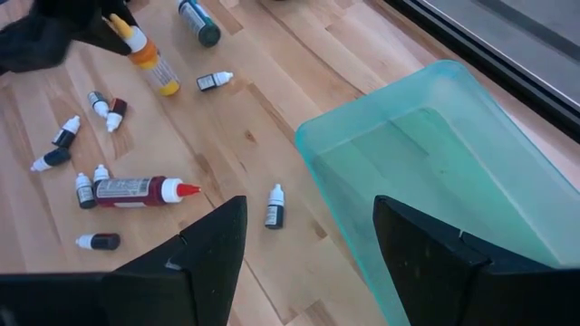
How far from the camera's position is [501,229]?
29.3 cm

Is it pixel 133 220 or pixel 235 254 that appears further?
pixel 133 220

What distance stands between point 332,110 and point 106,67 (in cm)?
36.3

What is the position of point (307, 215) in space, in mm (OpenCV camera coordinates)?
(20, 58, 326)

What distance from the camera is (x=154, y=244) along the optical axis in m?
0.336

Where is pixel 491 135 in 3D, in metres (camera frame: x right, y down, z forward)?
(0.230, -0.031, 0.331)

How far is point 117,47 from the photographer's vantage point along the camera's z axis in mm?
307

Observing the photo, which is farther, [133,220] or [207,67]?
[207,67]

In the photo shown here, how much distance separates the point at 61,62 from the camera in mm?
235

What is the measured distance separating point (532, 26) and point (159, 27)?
1768 millimetres

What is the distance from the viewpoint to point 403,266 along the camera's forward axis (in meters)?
0.089

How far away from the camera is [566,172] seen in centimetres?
30.6

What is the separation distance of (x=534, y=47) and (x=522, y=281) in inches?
72.70

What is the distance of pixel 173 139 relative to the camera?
1.276 feet

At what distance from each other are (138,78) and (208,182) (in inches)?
8.52

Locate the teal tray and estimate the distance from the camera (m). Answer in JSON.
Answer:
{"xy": [435, 163], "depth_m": 0.329}

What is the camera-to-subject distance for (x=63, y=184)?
0.385m

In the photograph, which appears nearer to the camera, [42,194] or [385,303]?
[385,303]
